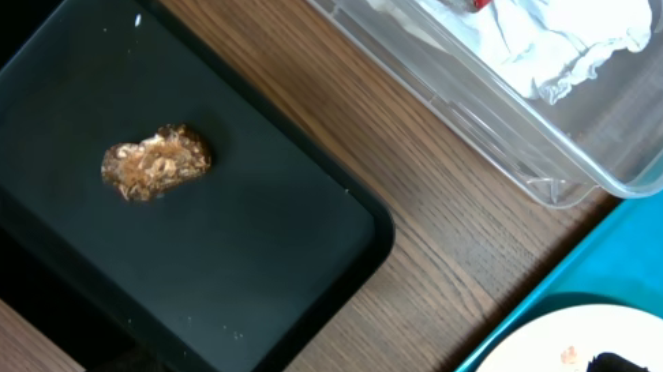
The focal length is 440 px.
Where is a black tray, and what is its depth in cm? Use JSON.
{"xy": [206, 274], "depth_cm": 29.4}
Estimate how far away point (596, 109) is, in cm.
29.8
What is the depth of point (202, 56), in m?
0.290
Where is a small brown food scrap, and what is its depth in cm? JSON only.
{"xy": [149, 166], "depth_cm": 26.6}
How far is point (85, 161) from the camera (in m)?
0.286
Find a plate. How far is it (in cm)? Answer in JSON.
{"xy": [536, 361], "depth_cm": 29.6}
